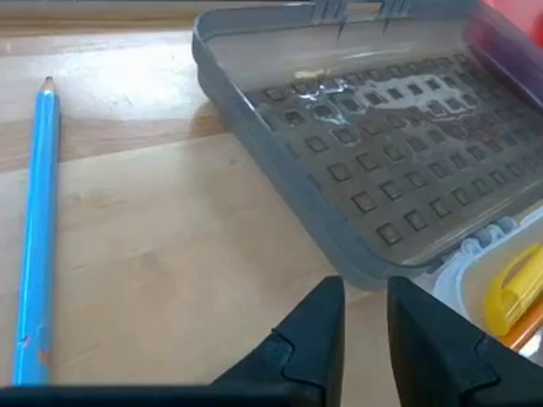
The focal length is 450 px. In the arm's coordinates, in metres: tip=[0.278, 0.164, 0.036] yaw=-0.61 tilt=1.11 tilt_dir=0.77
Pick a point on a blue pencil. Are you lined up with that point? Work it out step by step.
Blue pencil: pixel (36, 288)
Going straight down, the gripper lands at: (316, 366)
Gap right in the picture ≈ -0.082 m
Gap up in the picture ≈ 0.010 m
Picture right, in the arm's axes = (cos(yaw), sin(yaw)) = (cos(-0.61), sin(-0.61)) = (0.820, -0.573)
Picture up, in the arm's axes = (-sin(yaw), cos(yaw)) = (0.573, 0.820)
Move = gap right × picture right + gap up × picture up = -0.082 × (0.820, -0.573) + 0.010 × (0.573, 0.820) = (-0.062, 0.055) m
Goal = tip + move = (0.278, 0.164) + (-0.062, 0.055) = (0.216, 0.219) m
Length of the move = √((-0.062)² + 0.055²) = 0.083 m
Lined up (within 0.02 m)? 0.083 ≥ 0.02, so no
